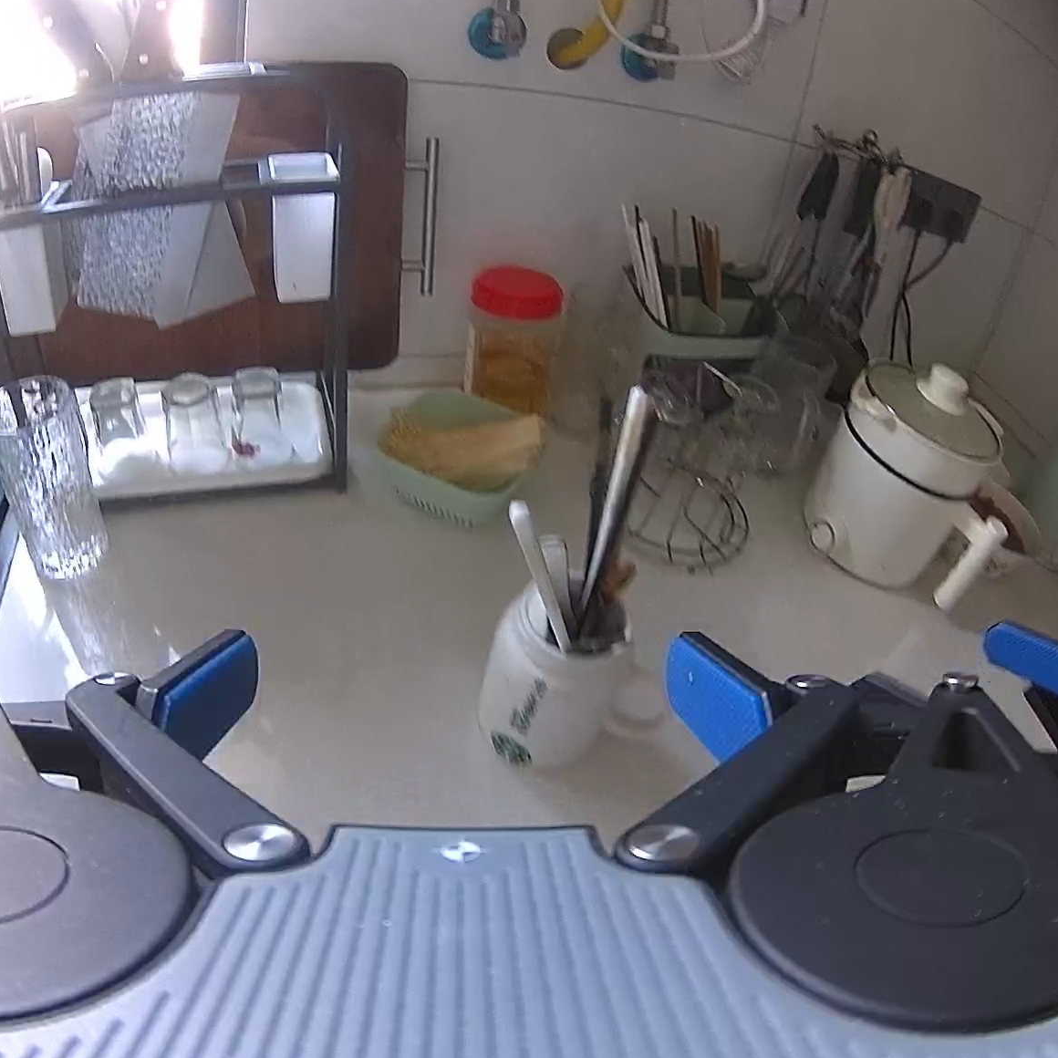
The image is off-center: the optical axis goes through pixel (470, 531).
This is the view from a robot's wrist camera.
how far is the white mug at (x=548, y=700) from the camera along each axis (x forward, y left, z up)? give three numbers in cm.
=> (38.8, -5.0, -12.9)
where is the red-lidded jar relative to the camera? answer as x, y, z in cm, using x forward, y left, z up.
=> (63.2, -4.7, 17.1)
